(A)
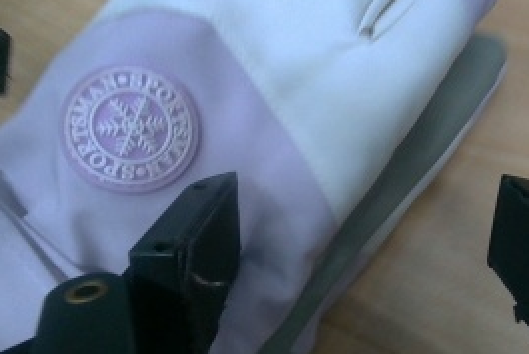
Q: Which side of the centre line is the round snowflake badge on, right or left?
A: Left
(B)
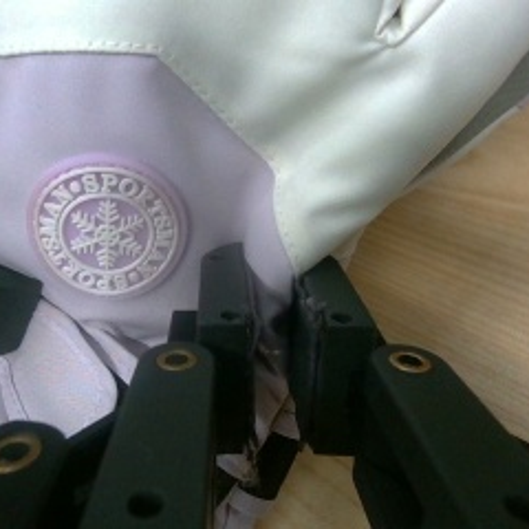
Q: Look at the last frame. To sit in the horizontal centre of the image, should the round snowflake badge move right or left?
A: Right
